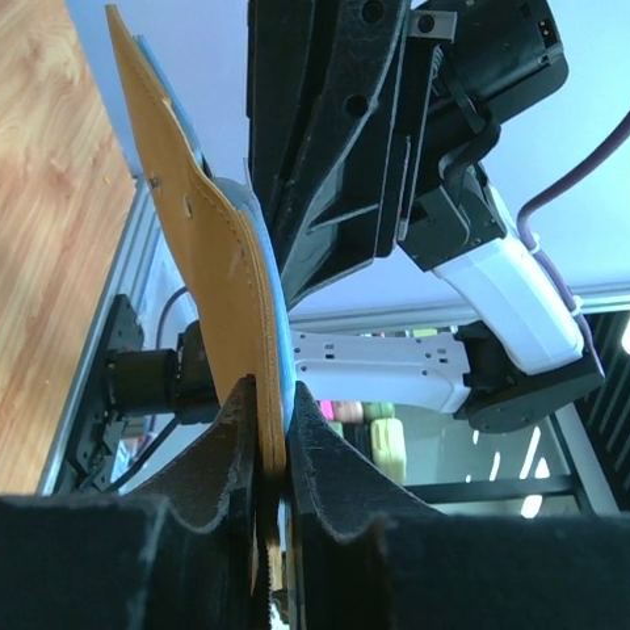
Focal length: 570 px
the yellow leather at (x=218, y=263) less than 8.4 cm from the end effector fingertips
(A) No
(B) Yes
B
